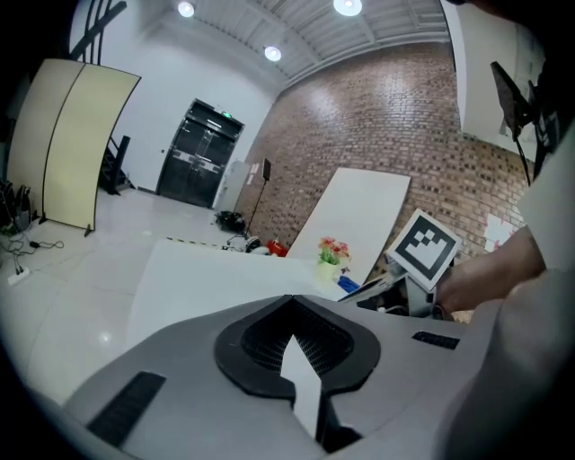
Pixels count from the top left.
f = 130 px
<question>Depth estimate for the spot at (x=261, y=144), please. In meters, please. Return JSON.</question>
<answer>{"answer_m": 3.687}</answer>
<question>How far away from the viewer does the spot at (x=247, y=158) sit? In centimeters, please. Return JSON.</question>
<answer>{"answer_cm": 423.4}</answer>
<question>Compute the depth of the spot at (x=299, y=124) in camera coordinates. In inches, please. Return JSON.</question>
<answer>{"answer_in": 100.5}</answer>
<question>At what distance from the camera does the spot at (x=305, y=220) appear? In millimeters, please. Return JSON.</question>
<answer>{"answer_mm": 1940}</answer>
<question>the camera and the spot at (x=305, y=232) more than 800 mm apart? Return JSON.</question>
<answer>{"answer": true}</answer>
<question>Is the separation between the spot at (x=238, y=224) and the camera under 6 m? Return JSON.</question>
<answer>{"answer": true}</answer>
